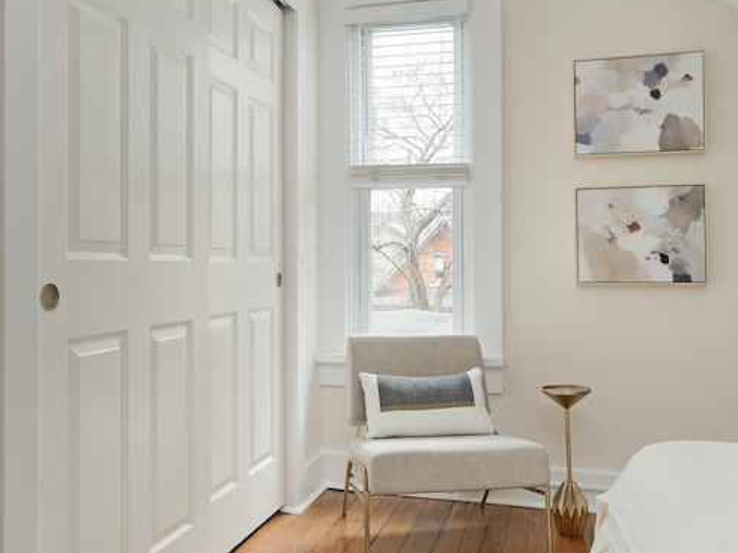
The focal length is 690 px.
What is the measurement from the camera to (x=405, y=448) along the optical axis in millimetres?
2550

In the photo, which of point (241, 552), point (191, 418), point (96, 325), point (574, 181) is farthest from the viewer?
point (574, 181)

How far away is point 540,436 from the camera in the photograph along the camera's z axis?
10.4 ft

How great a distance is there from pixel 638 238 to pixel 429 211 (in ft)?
3.13

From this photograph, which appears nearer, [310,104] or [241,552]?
[241,552]

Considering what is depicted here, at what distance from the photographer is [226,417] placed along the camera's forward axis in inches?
101

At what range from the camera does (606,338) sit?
3.10 meters

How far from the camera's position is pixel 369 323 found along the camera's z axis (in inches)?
134

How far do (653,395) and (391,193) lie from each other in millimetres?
1510

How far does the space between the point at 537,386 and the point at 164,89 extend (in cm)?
209

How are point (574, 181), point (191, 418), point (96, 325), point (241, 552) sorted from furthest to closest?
point (574, 181) → point (241, 552) → point (191, 418) → point (96, 325)

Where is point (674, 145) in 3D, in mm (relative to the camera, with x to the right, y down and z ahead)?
(1317, -568, 2959)

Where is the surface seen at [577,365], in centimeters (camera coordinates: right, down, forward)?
(95, 40, 313)

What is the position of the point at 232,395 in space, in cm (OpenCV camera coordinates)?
(-51, 45, 260)

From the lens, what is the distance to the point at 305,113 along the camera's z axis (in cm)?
321

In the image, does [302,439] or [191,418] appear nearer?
[191,418]

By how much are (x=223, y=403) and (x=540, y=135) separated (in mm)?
1828

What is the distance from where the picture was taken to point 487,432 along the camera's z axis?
2867 mm

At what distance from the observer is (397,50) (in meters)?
3.35

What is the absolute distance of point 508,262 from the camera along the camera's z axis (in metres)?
3.20

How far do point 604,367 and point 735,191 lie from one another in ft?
3.08

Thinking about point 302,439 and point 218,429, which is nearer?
point 218,429

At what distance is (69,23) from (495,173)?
6.64 ft
